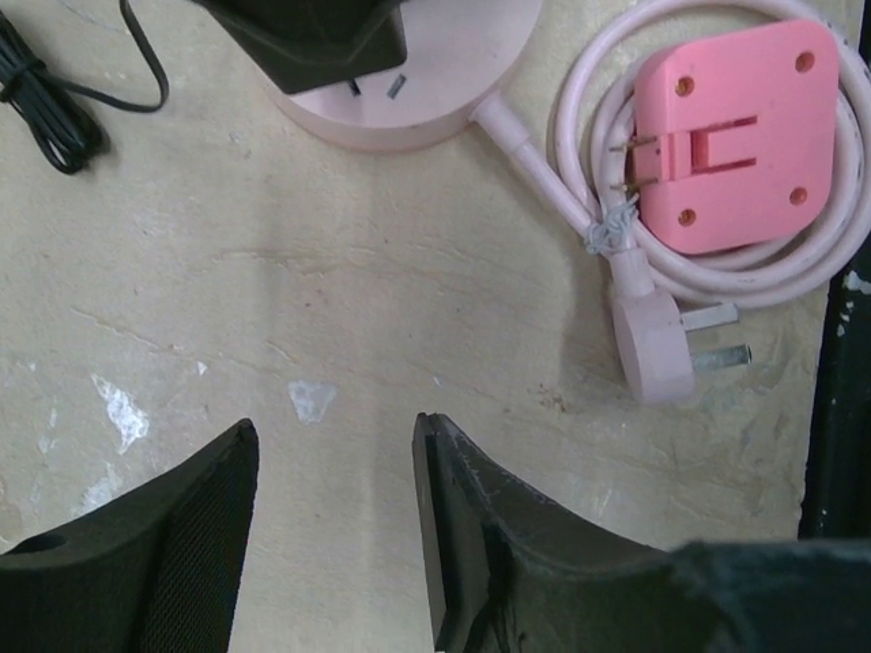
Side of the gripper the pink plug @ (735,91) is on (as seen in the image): right
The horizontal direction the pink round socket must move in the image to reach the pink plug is right.
